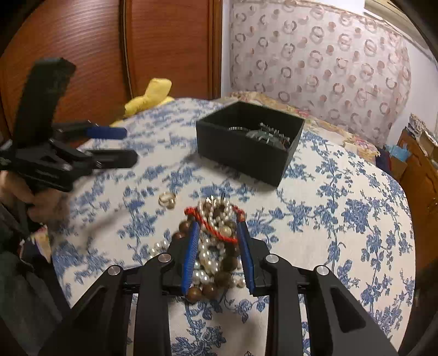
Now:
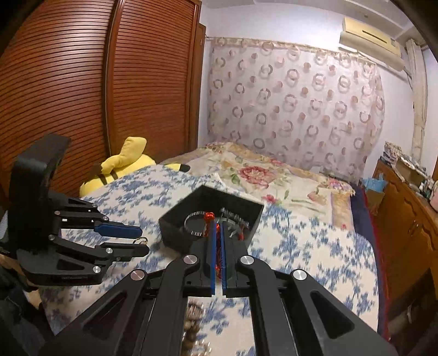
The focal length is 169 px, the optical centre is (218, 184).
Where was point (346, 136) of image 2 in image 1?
[372, 99]
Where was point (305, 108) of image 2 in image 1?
[331, 66]
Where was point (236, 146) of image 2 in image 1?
[262, 95]
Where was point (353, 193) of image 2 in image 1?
[378, 154]
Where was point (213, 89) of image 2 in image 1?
[235, 43]
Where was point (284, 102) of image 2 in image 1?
[310, 57]
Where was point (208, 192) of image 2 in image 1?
[246, 108]
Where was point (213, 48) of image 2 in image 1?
[233, 4]
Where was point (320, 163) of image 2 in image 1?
[345, 122]
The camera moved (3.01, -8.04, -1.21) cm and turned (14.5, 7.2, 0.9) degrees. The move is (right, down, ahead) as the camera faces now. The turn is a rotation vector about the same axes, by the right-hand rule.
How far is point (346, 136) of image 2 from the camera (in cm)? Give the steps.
In image 1: (372, 99)
Lens distortion: too large to triangulate
Depth ≈ 148.1 cm
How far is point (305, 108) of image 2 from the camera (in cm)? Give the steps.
In image 1: (331, 66)
Lens distortion: too large to triangulate
Depth ≈ 162.6 cm
